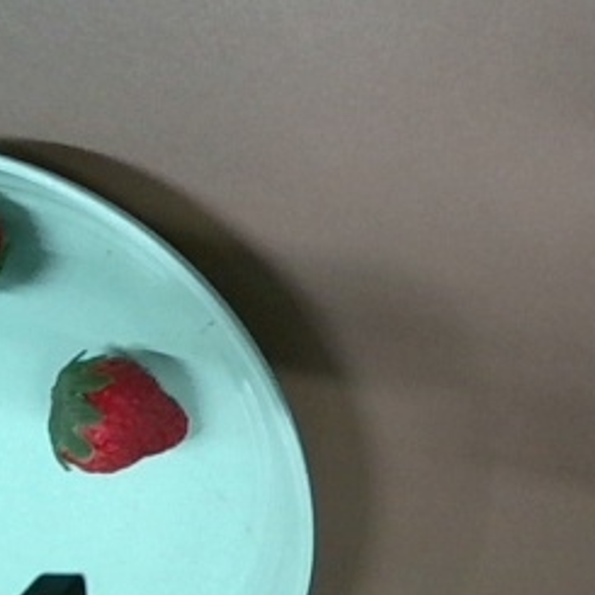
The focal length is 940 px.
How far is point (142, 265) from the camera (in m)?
0.255
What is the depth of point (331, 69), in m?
0.236
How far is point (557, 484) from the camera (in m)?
0.263
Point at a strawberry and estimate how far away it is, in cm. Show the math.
Location: (112, 414)
Edges: (52, 414), (185, 414)
Span in pixels = 185 - 52 = 133 px
Actual span: about 3.5 cm
Distance = focal length * actual span / span in pixels = 940 * 3.5 / 133 = 24.7 cm
